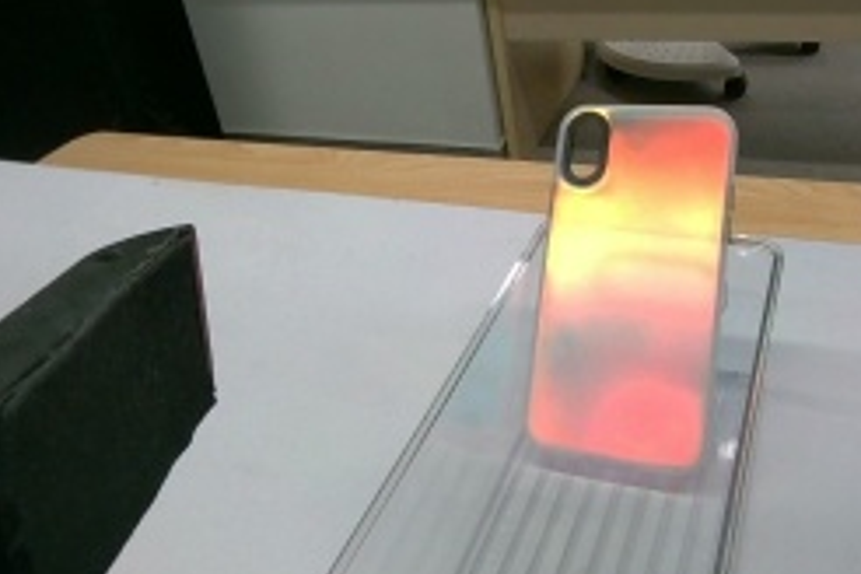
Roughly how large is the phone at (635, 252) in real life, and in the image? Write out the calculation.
True size ≈ 14.3 cm
Endpoints: (612, 458), (652, 107)
Size in pixels = √((652 − 612)² + (458 − 107)²) = 353 px
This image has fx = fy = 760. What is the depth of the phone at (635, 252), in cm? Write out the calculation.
Depth = focal length × true size / size in pixels = 760 × 14.3 / 353 = 30.8 cm
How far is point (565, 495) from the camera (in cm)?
29.8
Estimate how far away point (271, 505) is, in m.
0.313
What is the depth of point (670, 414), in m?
0.295
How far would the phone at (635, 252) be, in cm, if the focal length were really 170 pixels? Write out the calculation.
Depth = focal length × true size / size in pixels = 170 × 14.3 / 353 = 6.9 cm
